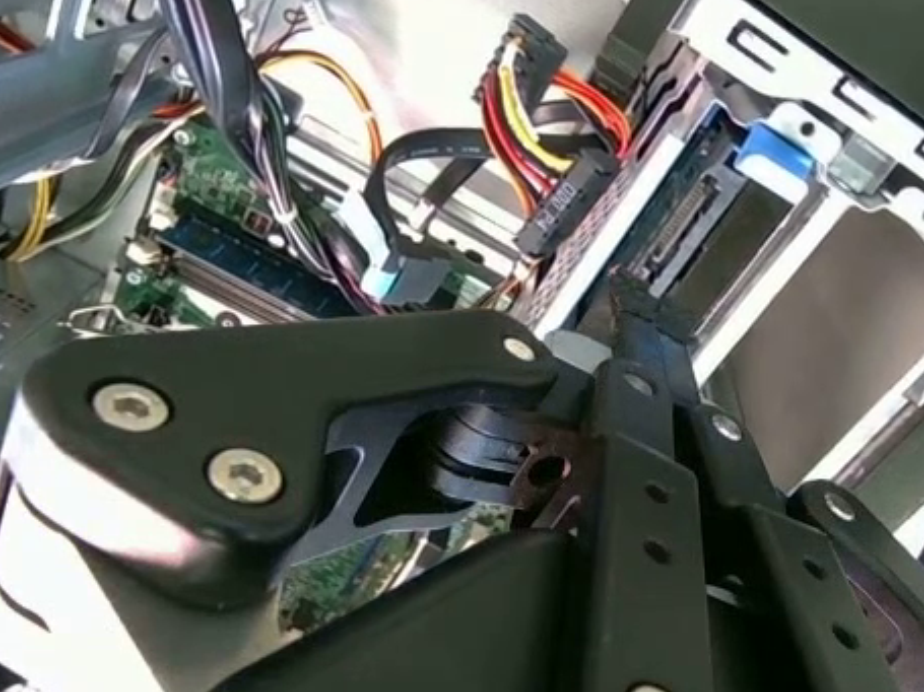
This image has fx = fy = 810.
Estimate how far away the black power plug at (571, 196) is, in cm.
15.8
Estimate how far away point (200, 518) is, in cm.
6.7
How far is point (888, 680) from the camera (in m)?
0.080
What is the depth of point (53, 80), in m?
0.221
